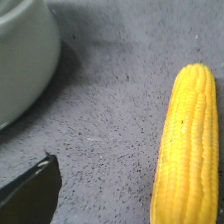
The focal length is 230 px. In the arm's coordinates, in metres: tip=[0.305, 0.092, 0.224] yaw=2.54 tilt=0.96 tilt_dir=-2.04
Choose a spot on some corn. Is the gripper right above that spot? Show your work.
Corn: at (190, 154)
Going straight down, the gripper lands at: (158, 197)
Error right in the image: about 0.028 m
Error up in the image: about 0.029 m
Image right, in the arm's axes = (cos(yaw), sin(yaw)) = (cos(2.54), sin(2.54)) = (-0.824, 0.566)
Image up, in the arm's axes = (-sin(yaw), cos(yaw)) = (-0.566, -0.824)
Move = error right * image right + error up * image up = 0.028 * (-0.824, 0.566) + 0.029 * (-0.566, -0.824) = (-0.039, -0.008) m
New position = tip + move = (0.305, 0.092) + (-0.039, -0.008) = (0.266, 0.084) m
Distance to move = sqrt((-0.039)^2 + (-0.008)^2) = 0.040 m
Lined up (within 0.02 m)? 0.040 >= 0.02, so no
